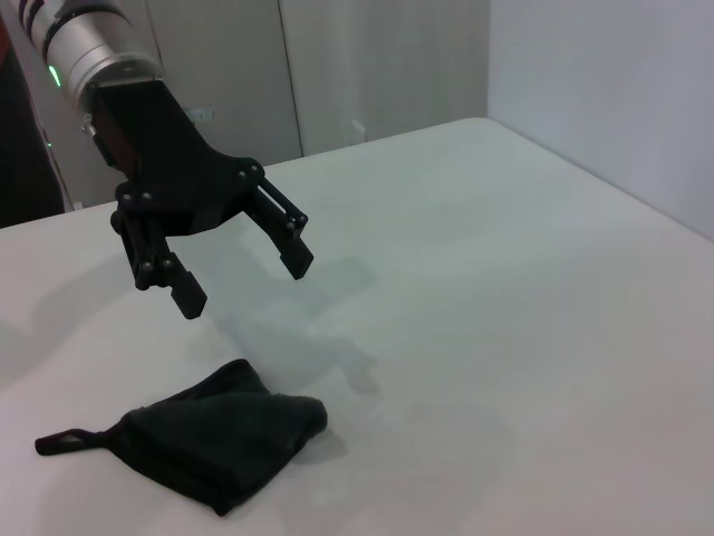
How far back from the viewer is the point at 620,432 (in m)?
0.41

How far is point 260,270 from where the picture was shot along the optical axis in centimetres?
57.6

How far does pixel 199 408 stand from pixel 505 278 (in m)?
0.26

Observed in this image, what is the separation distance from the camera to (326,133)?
6.309 ft

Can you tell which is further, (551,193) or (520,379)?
(551,193)

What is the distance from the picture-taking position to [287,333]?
503mm

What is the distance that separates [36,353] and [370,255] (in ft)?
0.89

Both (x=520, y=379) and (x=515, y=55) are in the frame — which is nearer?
(x=520, y=379)

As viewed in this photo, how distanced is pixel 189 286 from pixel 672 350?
32.1 cm

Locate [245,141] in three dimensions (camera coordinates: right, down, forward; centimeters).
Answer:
(-35.7, -39.2, 204.7)

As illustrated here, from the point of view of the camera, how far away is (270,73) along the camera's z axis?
196.8 centimetres

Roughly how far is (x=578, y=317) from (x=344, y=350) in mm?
173

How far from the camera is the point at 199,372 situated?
0.47 m

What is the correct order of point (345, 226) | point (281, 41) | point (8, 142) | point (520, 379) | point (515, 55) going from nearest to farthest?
point (520, 379) → point (345, 226) → point (515, 55) → point (8, 142) → point (281, 41)

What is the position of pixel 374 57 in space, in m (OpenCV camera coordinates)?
(0.023, -0.484, 1.538)

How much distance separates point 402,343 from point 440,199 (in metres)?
0.22

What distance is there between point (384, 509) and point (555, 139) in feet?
1.56

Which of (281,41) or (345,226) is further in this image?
(281,41)

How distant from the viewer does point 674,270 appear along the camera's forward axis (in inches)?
21.05

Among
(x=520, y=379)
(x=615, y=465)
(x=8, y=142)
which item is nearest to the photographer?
(x=615, y=465)

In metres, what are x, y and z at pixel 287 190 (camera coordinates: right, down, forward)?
(-0.079, -0.083, 0.694)

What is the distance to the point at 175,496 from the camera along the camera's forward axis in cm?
38.6

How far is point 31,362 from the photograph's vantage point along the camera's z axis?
497 millimetres
